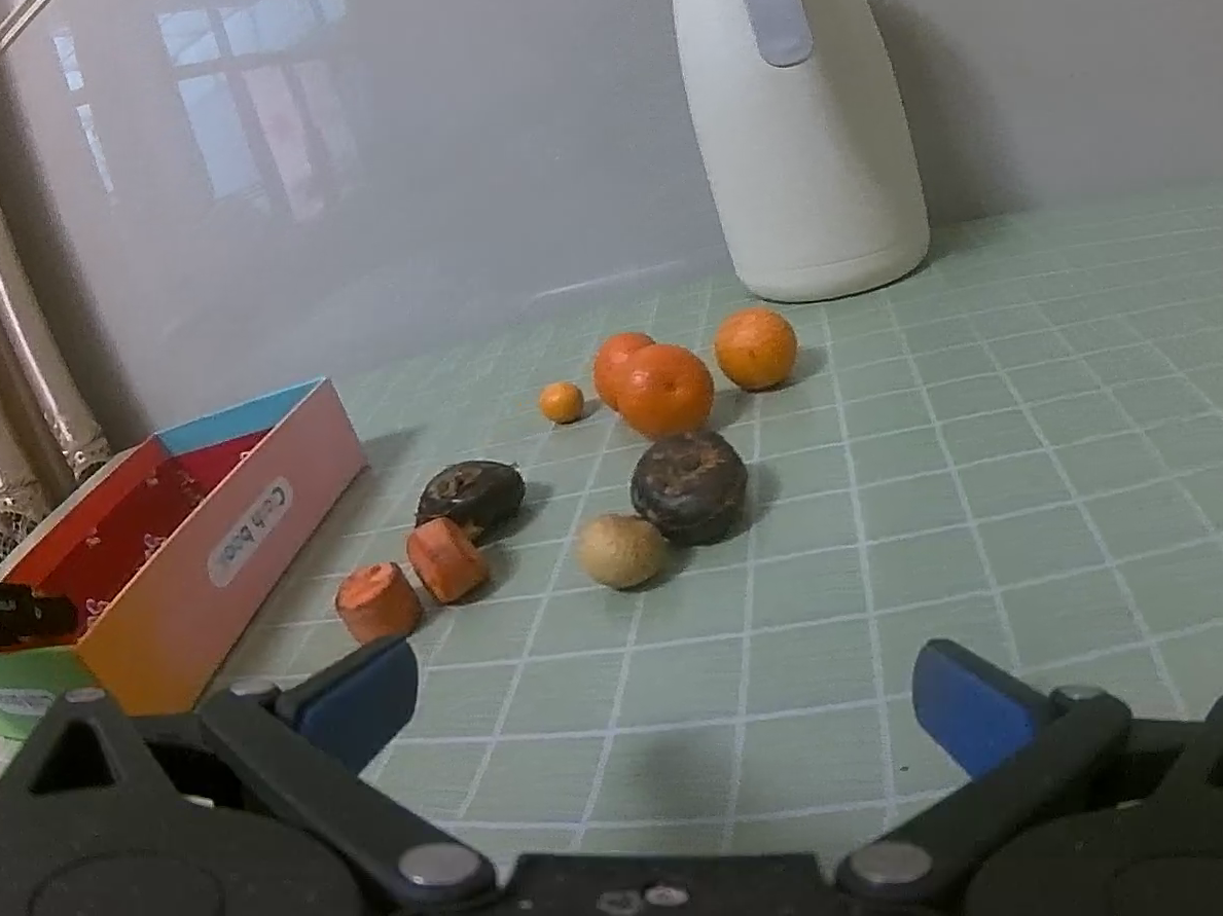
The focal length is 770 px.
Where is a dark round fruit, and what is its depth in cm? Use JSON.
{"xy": [688, 485], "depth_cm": 26.0}
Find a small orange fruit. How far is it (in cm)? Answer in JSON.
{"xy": [757, 346], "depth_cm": 33.9}
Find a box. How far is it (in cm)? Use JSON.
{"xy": [169, 551], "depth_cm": 26.6}
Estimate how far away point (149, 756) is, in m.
0.063
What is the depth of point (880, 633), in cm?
20.2
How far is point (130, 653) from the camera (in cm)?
23.3
